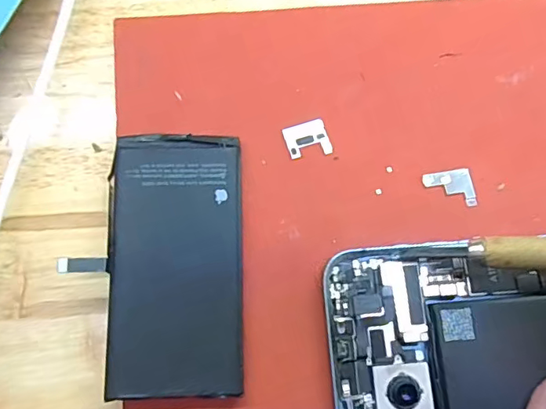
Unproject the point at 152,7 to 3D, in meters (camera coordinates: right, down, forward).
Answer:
(-0.054, -0.089, 0.224)

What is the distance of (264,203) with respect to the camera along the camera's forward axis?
0.643 ft

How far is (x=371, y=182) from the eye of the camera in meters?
0.200

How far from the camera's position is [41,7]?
0.734ft

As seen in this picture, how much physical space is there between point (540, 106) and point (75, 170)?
19.7 centimetres

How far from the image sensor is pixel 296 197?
7.78 inches

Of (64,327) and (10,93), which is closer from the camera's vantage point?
(64,327)

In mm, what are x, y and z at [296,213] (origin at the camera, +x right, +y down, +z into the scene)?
(9, 4, 196)

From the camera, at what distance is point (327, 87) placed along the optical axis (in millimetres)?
209

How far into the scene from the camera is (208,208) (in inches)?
7.51

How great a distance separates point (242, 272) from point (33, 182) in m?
0.095

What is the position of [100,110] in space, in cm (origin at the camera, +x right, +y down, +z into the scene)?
(-7.4, -4.0, 21.3)

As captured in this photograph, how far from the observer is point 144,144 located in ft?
0.640

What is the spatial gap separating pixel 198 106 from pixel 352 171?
69mm

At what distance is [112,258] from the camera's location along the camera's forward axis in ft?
0.606

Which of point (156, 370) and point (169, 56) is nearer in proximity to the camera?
point (156, 370)

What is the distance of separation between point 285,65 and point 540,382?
0.510 feet

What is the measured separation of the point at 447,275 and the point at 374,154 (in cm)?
5.5

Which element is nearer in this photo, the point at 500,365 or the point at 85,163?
the point at 500,365

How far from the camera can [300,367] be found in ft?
0.601

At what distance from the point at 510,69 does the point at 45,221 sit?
20.6cm
